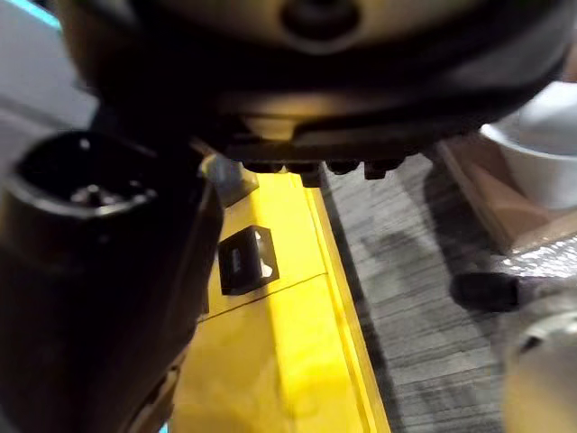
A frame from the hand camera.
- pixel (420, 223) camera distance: 24.8 in
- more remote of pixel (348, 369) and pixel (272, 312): pixel (272, 312)
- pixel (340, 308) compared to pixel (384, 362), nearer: pixel (340, 308)
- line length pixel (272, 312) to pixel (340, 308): 5.2 in
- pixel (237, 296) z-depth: 22.2 in
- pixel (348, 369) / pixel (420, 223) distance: 14.6 in
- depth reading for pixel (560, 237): 19.6 in
